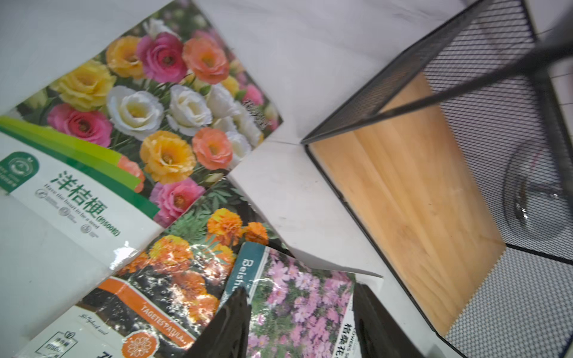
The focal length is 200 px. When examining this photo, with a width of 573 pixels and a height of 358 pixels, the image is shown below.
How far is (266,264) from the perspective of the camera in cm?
16.2

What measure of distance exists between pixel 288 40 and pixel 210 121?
8.8cm

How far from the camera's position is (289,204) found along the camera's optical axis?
18.1 centimetres

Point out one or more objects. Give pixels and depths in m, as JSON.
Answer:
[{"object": "pink-flower seed bag", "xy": [297, 313], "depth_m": 0.174}, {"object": "mixed-rose seed bag", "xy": [139, 102], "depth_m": 0.125}]

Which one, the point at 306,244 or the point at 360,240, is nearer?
the point at 306,244

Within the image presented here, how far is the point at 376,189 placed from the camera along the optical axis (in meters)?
0.197

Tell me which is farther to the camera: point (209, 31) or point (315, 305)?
point (315, 305)

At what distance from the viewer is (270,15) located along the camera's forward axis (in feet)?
0.501

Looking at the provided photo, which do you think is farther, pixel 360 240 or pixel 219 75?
pixel 360 240

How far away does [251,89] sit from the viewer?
6.15 inches

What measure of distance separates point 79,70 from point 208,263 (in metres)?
0.133

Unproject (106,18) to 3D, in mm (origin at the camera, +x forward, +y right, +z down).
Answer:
(114, -106, -85)

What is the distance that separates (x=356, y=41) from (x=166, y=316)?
257 millimetres

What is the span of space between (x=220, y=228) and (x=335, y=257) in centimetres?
12.0

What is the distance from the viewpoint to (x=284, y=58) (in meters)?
0.164

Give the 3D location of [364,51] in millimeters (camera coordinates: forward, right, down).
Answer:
(189, 69, -112)

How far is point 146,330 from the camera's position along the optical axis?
0.134 metres

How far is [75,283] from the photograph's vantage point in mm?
125
